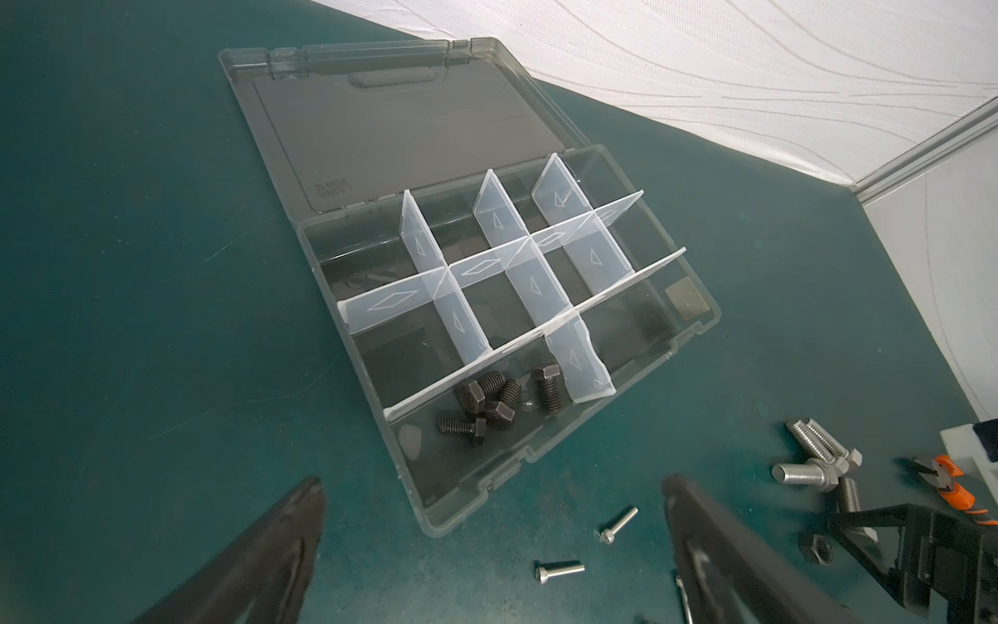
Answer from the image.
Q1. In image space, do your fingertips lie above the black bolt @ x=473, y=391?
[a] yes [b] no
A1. [b]

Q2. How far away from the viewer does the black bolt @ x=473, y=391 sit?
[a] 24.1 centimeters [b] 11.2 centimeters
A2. [a]

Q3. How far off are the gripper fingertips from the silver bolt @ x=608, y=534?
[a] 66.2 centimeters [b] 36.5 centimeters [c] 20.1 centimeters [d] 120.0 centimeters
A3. [c]

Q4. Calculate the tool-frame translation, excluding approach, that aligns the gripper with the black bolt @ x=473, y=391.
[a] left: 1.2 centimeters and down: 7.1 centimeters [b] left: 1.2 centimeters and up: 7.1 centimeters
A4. [a]

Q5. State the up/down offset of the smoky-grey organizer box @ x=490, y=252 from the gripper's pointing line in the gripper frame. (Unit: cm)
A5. Up: 0.4 centimeters

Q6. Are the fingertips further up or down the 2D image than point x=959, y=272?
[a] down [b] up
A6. [a]

